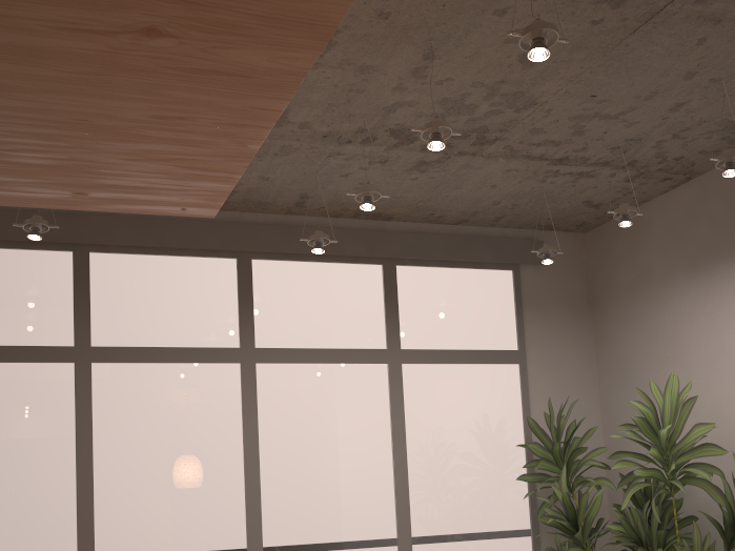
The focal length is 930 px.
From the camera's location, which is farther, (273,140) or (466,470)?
(466,470)

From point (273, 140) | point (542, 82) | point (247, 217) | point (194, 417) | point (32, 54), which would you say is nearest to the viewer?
point (32, 54)

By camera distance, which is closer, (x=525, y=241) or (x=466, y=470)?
(x=466, y=470)

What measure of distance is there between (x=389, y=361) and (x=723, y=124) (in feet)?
8.27

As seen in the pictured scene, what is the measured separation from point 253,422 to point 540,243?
2.54 metres

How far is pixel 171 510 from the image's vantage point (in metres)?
5.55

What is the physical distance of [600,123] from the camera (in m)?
5.06

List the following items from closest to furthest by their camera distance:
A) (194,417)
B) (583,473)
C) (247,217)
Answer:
(194,417) < (247,217) < (583,473)

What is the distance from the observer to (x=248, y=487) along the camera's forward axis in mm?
5745

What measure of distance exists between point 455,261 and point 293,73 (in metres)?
4.21

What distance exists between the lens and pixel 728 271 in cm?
567

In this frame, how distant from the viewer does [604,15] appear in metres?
3.96

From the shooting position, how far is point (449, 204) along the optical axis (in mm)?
6268

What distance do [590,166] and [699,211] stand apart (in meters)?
0.83

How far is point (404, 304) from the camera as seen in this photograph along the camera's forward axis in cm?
644

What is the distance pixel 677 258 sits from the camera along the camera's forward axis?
241 inches

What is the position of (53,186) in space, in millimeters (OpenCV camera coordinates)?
(-1093, -305, 3287)

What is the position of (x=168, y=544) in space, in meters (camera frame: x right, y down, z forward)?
(-1.21, 1.63, 5.50)

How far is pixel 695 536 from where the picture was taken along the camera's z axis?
486 centimetres

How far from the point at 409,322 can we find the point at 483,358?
1.97 feet

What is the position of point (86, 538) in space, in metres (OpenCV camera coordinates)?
(-1.66, 1.55, 5.34)

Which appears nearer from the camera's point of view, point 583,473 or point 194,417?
point 194,417

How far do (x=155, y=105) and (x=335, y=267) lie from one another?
12.0 feet
